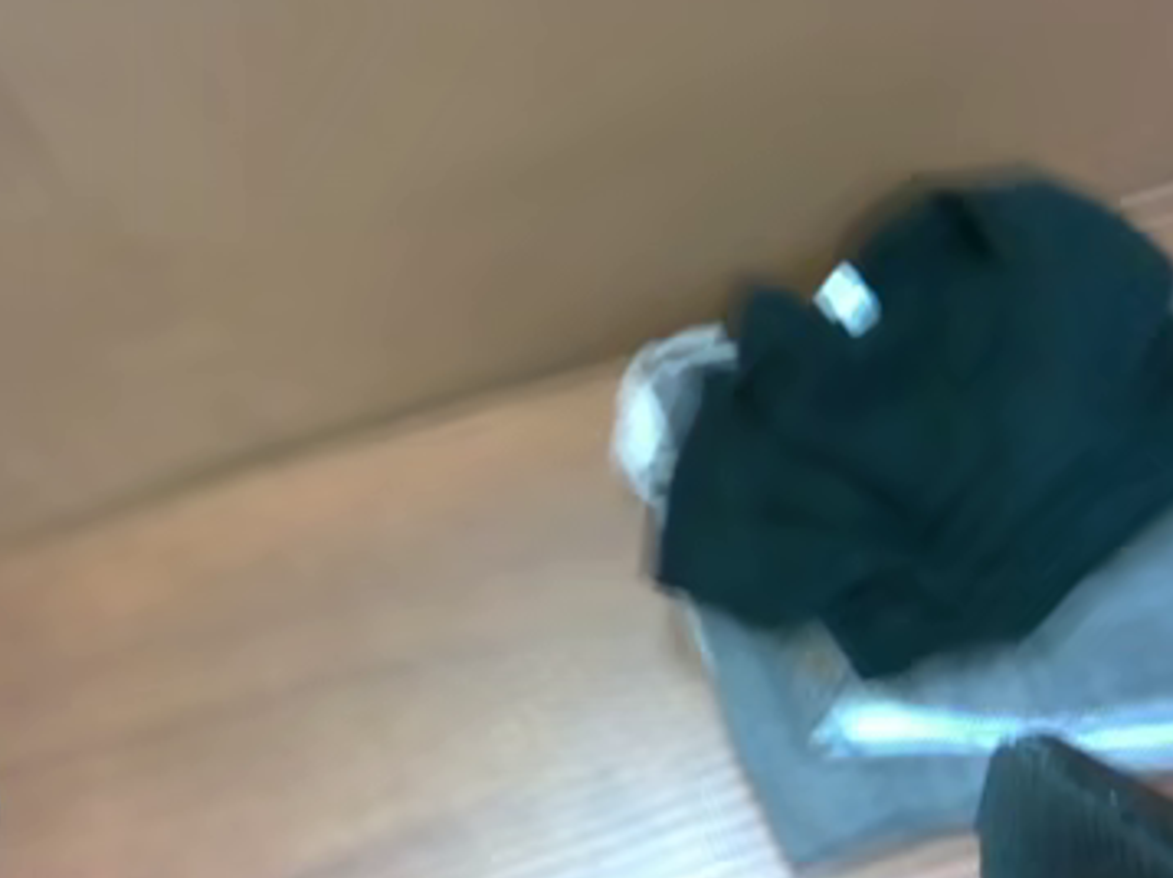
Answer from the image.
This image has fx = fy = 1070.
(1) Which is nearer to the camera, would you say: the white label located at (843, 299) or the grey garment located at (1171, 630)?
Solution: The grey garment.
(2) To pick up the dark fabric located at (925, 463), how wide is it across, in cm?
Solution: Approx. 15.8 centimetres.
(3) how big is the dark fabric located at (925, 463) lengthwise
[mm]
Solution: Approx. 269 millimetres.
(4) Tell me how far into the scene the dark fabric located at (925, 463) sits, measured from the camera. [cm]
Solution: Approx. 48.6 centimetres.
